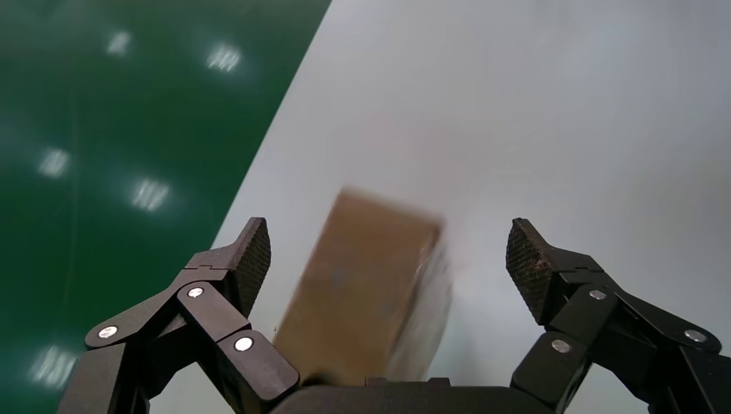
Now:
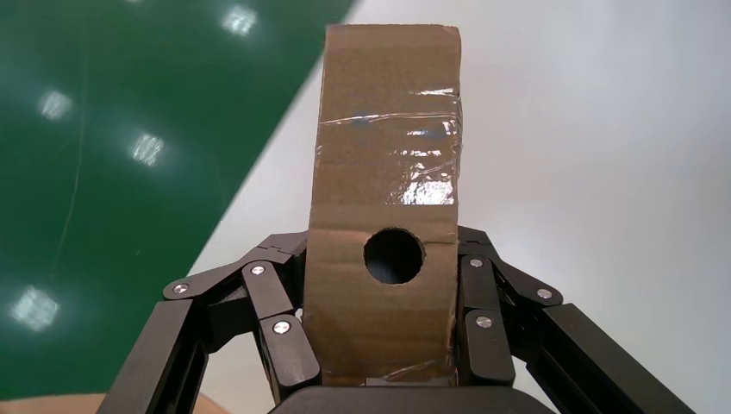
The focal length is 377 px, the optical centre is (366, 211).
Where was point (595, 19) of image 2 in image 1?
[528, 44]
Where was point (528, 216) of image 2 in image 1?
[487, 248]
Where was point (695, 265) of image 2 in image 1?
[655, 276]
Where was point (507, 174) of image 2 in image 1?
[461, 208]
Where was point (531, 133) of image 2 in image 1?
[480, 164]
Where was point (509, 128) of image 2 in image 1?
[458, 162]
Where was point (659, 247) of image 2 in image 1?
[618, 262]
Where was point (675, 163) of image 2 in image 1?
[623, 176]
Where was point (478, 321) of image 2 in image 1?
on the gripper
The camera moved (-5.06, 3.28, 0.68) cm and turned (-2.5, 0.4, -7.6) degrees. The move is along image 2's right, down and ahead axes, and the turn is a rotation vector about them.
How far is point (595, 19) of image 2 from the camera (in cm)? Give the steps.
Match in image 1: (528, 44)
Lens distortion: small
With the camera's turn undone = (528, 44) rotated by (2.5, -0.4, 7.6) degrees = (550, 48)
Disparity in x = 550 − 595 = -45 px
Pixels from centre = 550 − 366 = 184 px
Depth = (focal length × move right − pixels from centre × move ahead) ÷ disparity = (377 × (-5.06) − 184 × 0.68) ÷ (-45) = (-1907.62 − 125.12) ÷ (-45) = -2032.74 ÷ (-45) = 45.2 cm
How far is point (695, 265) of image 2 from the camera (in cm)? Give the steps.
Match in image 1: (655, 276)
Lens distortion: small
With the camera's turn undone = (655, 276) rotated by (2.5, -0.4, 7.6) degrees = (639, 296)
Disparity in x = 639 − 695 = -56 px
Pixels from centre = 639 − 366 = 273 px
Depth = (focal length × move right − pixels from centre × move ahead) ÷ disparity = (377 × (-5.06) − 273 × 0.68) ÷ (-56) = (-1907.62 − 185.64) ÷ (-56) = -2093.26 ÷ (-56) = 37.4 cm
